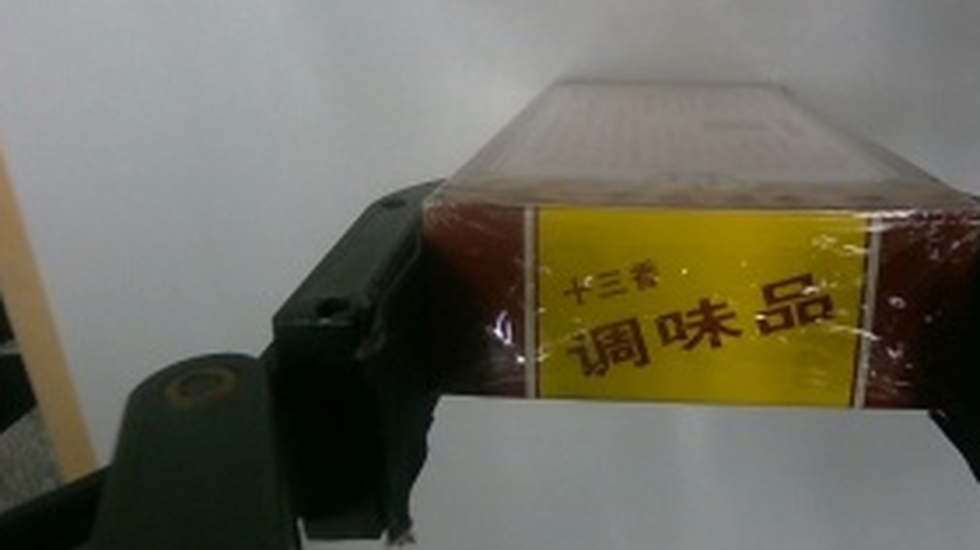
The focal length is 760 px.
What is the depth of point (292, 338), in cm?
6.6
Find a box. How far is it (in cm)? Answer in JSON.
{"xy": [691, 250], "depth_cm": 7.0}
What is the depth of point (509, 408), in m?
0.224
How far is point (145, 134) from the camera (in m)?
0.211
